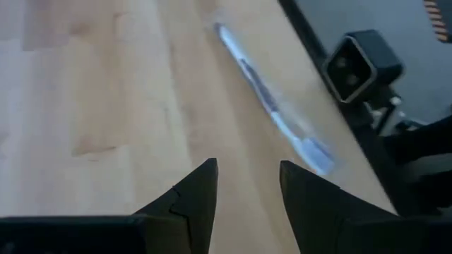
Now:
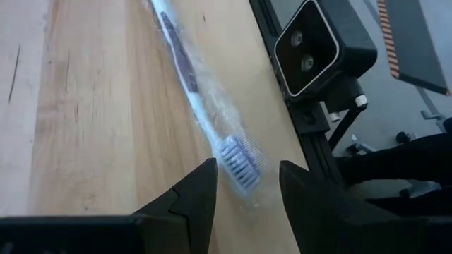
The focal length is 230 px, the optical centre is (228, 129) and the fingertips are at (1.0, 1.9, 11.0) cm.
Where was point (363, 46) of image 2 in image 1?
[390, 64]
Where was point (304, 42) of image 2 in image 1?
[346, 65]
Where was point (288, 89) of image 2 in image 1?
[339, 98]
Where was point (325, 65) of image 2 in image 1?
[364, 81]
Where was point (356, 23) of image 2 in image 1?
[383, 48]
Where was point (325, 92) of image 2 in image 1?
[367, 97]
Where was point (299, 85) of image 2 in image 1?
[346, 94]
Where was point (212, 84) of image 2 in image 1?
[287, 104]
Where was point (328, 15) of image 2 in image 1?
[362, 46]
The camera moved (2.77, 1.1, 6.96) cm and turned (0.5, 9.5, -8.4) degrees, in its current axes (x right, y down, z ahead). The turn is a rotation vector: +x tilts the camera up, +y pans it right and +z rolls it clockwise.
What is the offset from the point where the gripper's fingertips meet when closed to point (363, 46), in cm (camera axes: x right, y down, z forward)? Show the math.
Match in image 1: (390, 64)
Lens distortion: small
Without the rotation = (390, 64) rotated by (-0.5, -9.5, 8.4) degrees = (345, 92)
Parallax in y = 92 - 46 = 46 px
Pixels from centre = 92 - 129 = -37 px
Depth = (focal length × move down - pixels from centre × move ahead) / parallax = (230 × 1.1 - (-37) × 6.96) / 46 = (253 - (-257.52)) / 46 = 510.52 / 46 = 11.1 cm
Right of the camera = (x - centre x) × depth / focal length = (363 - 228) × 11.1 / 230 = 6.5 cm
Down from the camera = (y - centre y) × depth / focal length = (46 - 129) × 11.1 / 230 = -4.0 cm
Offset = (right, down, depth) - fingertips = (6.5, -4.0, 11.1) - (1.0, 1.9, 11.0) = (5.5, -5.9, 0.1) cm
Would the fingertips close on that exact spot? no
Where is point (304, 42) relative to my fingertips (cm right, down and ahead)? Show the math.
Match in image 1: (346, 65)
Lens distortion: small
Without the rotation = (346, 65) rotated by (-0.5, -9.5, 8.4) degrees = (308, 85)
Parallax in y = 85 - 42 = 43 px
Pixels from centre = 85 - 129 = -44 px
Depth = (focal length × move down - pixels from centre × move ahead) / parallax = (230 × 1.1 - (-44) × 6.96) / 43 = (253 - (-306.24)) / 43 = 559.24 / 43 = 13.0 cm
Right of the camera = (x - centre x) × depth / focal length = (304 - 228) × 13.0 / 230 = 4.3 cm
Down from the camera = (y - centre y) × depth / focal length = (42 - 129) × 13.0 / 230 = -4.9 cm
Offset = (right, down, depth) - fingertips = (4.3, -4.9, 13.0) - (1.0, 1.9, 11.0) = (3.3, -6.8, 2.0) cm
Would the fingertips close on that exact spot? no
